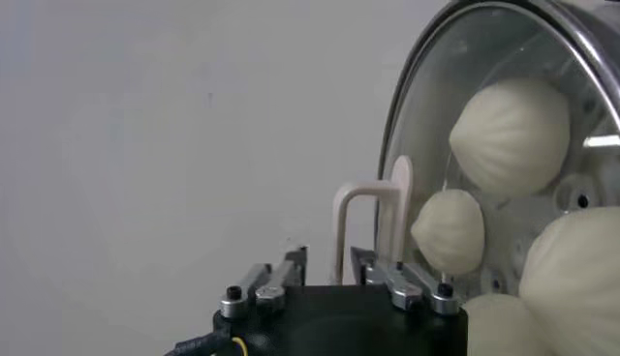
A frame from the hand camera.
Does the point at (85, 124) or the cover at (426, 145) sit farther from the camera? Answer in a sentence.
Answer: For the point at (85, 124) versus the cover at (426, 145), the deeper object is the point at (85, 124).
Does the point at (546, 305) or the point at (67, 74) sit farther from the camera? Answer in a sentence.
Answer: For the point at (546, 305) versus the point at (67, 74), the deeper object is the point at (67, 74).
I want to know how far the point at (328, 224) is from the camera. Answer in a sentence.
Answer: Seen from the camera, the point at (328, 224) lies at a depth of 52.1 centimeters.
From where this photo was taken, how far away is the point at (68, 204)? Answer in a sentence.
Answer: The estimated depth of the point at (68, 204) from the camera is 50.7 centimeters.
